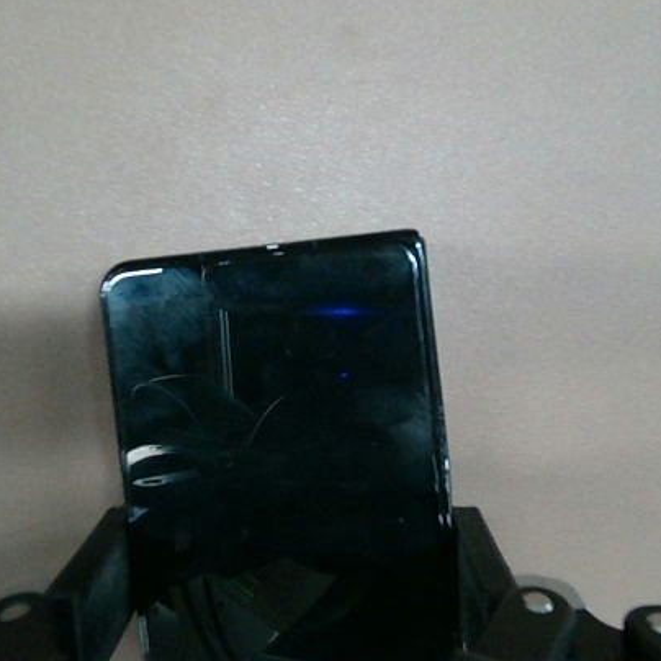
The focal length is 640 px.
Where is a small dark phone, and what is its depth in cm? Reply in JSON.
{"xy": [275, 367], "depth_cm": 13.6}
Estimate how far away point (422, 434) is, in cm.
13.7
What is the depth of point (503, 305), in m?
0.17
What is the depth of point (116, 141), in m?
0.15
